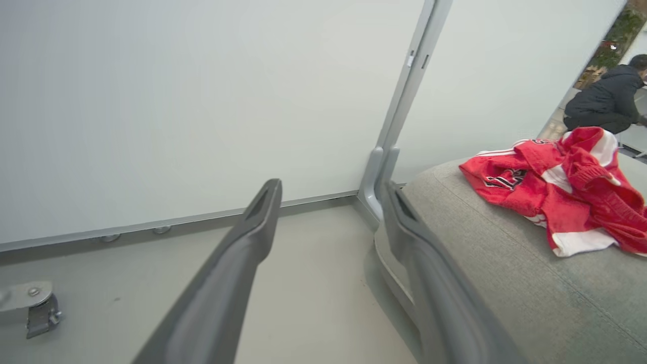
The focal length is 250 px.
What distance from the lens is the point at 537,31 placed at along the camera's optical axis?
0.72 m

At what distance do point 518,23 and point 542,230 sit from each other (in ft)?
2.21

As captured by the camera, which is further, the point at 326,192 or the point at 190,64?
the point at 326,192

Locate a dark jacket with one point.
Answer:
(604,98)

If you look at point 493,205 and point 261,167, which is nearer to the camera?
point 493,205

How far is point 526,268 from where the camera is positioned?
325mm

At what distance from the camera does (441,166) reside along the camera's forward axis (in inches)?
19.46

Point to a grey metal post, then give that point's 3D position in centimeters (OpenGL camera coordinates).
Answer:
[409, 76], at (22.2, 30.3, -63.2)

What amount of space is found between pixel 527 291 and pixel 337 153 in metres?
0.50

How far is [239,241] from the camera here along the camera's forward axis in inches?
3.33

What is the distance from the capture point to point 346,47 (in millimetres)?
513

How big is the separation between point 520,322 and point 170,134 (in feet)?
2.11

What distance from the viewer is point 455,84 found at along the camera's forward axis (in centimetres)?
71.0

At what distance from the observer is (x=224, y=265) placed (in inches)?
2.97

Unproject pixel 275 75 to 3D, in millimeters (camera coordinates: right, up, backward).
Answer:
(-97, 233, -485)

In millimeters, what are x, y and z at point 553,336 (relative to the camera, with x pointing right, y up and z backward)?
(289, -182, -290)

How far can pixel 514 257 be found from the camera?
338mm

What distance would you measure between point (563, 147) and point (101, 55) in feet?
2.36

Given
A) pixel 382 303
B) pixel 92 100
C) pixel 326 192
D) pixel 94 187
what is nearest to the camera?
pixel 92 100
